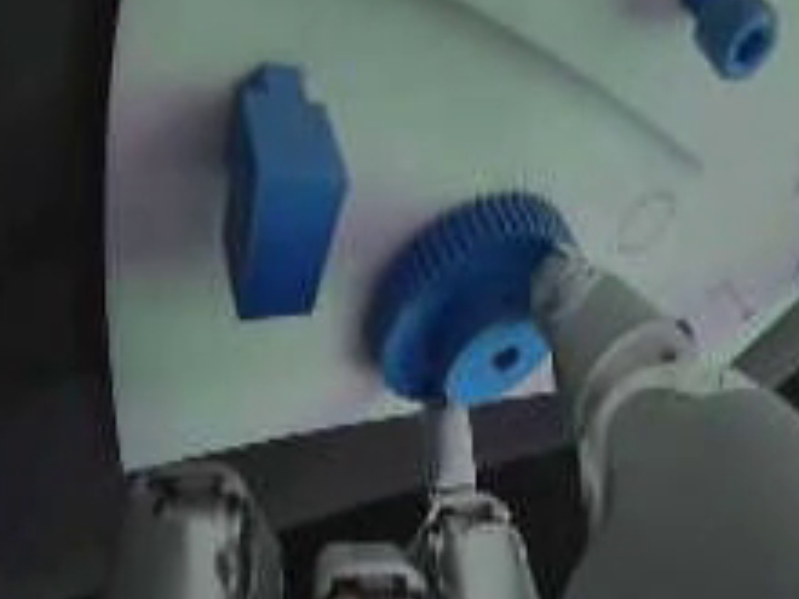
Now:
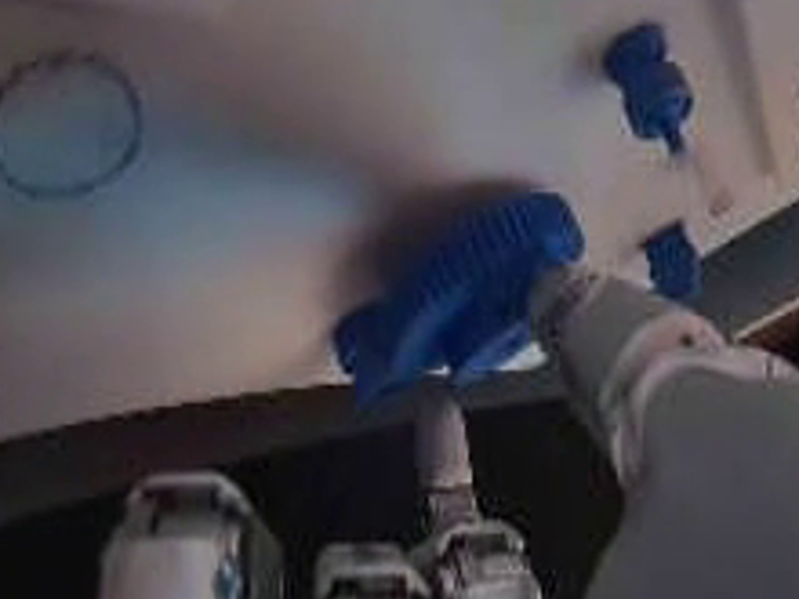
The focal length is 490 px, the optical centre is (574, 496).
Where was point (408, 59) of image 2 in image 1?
[748, 193]
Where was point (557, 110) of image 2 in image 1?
[788, 203]
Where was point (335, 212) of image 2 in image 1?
[694, 264]
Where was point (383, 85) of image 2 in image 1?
[737, 204]
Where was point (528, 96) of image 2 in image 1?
[780, 199]
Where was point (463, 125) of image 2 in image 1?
[753, 217]
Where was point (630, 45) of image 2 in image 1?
out of view
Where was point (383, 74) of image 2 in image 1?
[739, 199]
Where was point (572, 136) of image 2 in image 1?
[790, 213]
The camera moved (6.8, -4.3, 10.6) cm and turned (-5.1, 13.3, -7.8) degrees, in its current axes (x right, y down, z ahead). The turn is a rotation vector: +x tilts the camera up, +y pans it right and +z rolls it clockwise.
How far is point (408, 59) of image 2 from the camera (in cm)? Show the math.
Match in image 1: (748, 193)
Lens distortion: too large to triangulate
Depth ≈ 6.6 cm
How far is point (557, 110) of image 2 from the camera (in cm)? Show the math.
Match in image 1: (788, 203)
Lens distortion: too large to triangulate
Depth ≈ 9.5 cm
